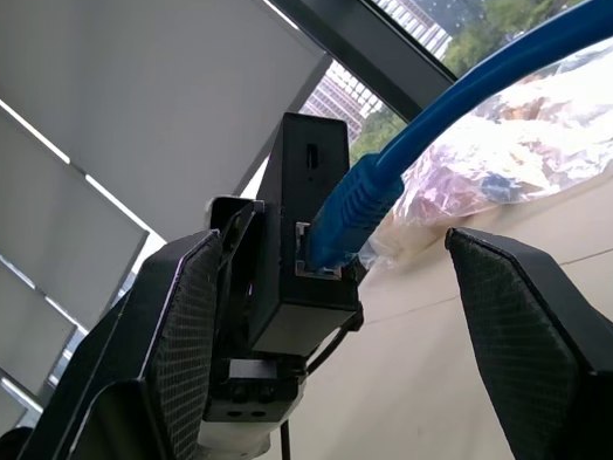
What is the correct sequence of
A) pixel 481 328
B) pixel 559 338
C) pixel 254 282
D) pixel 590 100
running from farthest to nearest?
pixel 590 100 → pixel 254 282 → pixel 481 328 → pixel 559 338

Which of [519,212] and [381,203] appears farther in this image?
[519,212]

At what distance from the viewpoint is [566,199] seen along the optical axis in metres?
0.394

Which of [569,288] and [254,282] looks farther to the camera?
[254,282]

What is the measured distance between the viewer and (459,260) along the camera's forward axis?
101 millimetres

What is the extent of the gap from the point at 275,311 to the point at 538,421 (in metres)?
0.065

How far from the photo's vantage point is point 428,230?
1.774 feet

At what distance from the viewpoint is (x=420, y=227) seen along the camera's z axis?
0.543 meters

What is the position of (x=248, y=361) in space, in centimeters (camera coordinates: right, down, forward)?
(-2.2, 5.0, 17.9)

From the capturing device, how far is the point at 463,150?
0.520 meters

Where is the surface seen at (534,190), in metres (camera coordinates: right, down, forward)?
(0.206, -0.036, 0.420)

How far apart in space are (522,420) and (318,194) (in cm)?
7.7

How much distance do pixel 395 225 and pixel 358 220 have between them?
19.30 inches

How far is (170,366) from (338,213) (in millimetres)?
45

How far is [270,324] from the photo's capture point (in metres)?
0.129

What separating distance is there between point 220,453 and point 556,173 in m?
0.350

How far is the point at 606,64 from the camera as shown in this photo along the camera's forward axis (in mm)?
425

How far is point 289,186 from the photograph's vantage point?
0.427 feet

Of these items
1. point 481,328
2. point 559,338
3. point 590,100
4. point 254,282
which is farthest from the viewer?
point 590,100

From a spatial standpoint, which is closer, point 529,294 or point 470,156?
point 529,294

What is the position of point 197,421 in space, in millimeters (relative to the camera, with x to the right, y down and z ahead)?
(-19, 32, 79)

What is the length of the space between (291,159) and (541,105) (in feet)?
1.365

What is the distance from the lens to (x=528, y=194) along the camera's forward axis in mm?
425
